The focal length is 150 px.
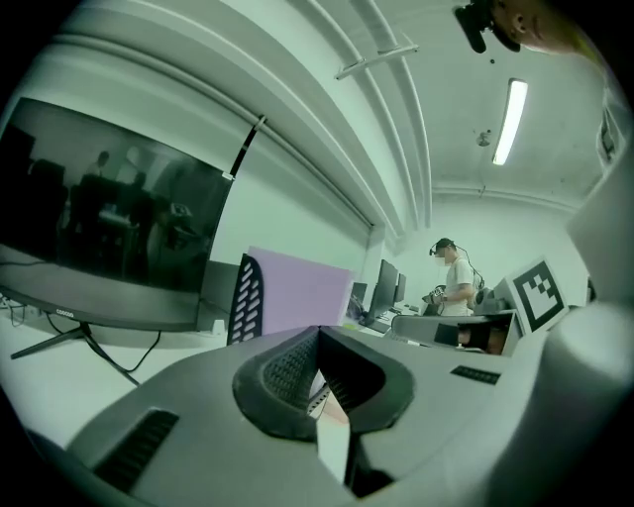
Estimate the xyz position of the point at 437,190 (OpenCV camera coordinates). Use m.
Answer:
(2.074, -1.081, 2.097)

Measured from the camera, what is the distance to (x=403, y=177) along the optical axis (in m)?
1.165

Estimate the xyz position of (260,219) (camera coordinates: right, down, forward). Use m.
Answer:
(-0.327, -0.185, 0.794)

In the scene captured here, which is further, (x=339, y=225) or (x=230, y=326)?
(x=339, y=225)

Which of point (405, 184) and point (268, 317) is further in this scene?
point (405, 184)

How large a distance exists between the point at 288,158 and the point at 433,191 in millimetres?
2618

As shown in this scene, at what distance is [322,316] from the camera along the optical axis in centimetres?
21.1

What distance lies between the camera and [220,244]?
2.132 feet

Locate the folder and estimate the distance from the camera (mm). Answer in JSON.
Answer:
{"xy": [297, 292], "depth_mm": 234}

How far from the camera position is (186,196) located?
22.2 centimetres

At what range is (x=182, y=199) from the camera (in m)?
0.217

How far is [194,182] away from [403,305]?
100.22 inches

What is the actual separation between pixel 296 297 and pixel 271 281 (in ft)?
0.191

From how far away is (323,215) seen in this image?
120.2cm

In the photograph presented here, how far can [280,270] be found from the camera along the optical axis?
0.840 feet

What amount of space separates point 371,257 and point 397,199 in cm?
88.0

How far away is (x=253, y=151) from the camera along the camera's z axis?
0.687m

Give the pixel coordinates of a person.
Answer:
(457,283)

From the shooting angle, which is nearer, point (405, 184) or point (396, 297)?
point (405, 184)
